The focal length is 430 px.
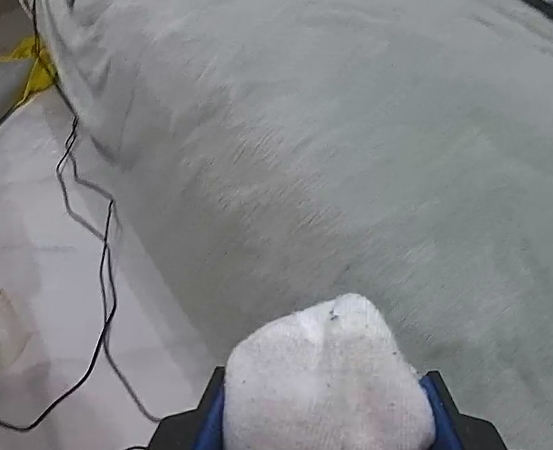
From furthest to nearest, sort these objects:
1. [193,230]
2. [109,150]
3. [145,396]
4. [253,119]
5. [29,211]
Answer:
[29,211]
[109,150]
[145,396]
[193,230]
[253,119]

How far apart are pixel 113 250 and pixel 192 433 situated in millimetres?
652

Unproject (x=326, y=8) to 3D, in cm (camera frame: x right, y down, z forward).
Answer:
(3.6, -18.1, 32.1)

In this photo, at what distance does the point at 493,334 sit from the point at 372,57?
0.192 m

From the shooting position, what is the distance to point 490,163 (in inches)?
7.69

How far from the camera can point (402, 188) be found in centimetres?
19.6

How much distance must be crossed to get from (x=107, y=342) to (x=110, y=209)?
10.59 inches

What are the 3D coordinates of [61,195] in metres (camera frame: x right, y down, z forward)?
(-0.428, -0.067, 0.769)

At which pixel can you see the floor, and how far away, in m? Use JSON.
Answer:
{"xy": [4, 228], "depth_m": 0.710}

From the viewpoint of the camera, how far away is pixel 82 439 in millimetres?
472

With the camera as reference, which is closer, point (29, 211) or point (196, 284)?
point (196, 284)

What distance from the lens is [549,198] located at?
0.179 m

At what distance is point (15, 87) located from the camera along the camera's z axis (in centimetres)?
96.6

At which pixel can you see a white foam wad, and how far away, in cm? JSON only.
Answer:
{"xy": [326, 422], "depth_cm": 9.6}

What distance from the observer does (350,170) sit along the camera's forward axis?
212mm

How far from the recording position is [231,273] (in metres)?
0.300

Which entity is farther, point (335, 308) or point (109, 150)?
point (109, 150)

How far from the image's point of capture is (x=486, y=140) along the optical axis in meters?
0.208

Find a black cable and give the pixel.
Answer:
[104,255]

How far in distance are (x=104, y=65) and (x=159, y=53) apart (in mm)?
187
